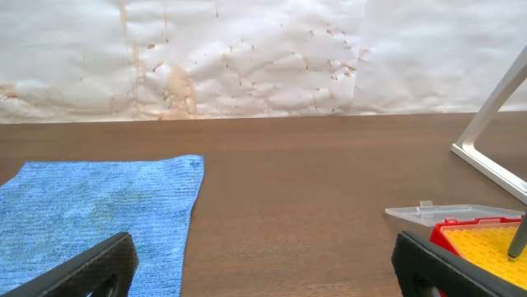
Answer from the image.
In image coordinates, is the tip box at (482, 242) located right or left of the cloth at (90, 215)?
right
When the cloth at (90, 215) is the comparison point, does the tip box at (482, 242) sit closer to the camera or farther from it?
closer
